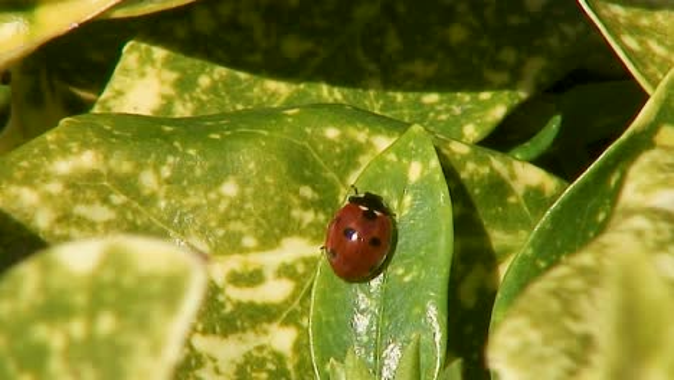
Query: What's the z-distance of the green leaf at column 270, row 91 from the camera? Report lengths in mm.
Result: 180 millimeters.
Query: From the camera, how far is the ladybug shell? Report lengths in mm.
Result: 166 millimeters.
